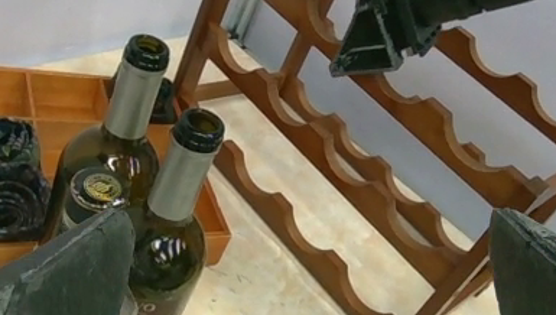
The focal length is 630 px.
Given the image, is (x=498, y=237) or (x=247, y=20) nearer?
(x=498, y=237)

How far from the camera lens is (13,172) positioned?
587 mm

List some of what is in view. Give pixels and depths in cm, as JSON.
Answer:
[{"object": "rack", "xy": [364, 177], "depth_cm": 64.0}]

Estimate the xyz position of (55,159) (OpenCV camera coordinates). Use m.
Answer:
(-0.237, 0.002, 0.680)

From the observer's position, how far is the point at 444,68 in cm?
93.3

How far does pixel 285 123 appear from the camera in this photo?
2.228 ft

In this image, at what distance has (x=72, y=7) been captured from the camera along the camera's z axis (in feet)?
2.73

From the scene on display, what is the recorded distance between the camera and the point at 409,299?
0.75 meters

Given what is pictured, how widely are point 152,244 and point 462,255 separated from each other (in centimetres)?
30.5

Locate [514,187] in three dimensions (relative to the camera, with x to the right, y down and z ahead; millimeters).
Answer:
(201, 25, 518)

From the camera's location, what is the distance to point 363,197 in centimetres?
62.9

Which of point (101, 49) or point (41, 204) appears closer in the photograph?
point (41, 204)

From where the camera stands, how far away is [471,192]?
3.162 ft

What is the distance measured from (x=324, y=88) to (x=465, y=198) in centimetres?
30.1

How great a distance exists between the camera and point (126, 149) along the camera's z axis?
43.3 cm

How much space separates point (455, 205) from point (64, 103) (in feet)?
1.98

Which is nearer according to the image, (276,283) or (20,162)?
(20,162)

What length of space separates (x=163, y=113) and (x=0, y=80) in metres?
0.18
